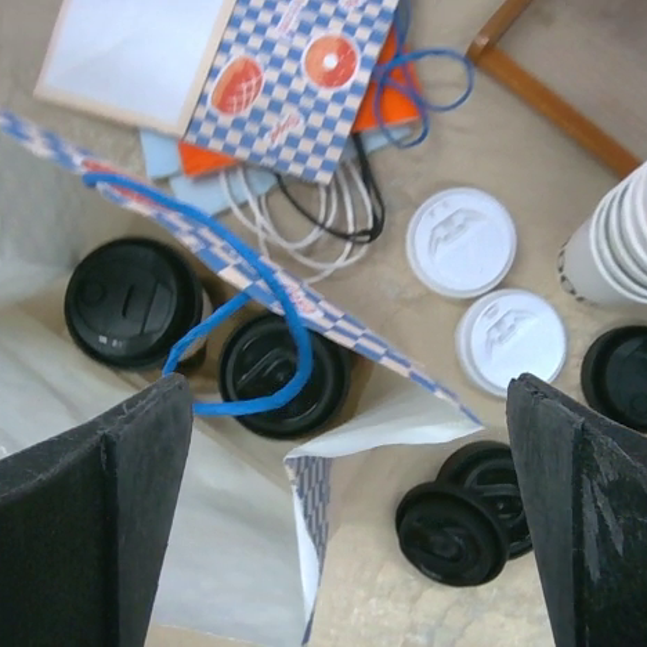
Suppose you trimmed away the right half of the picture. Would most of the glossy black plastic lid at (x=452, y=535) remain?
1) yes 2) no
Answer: 2
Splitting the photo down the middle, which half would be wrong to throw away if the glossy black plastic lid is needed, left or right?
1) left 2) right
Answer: 2
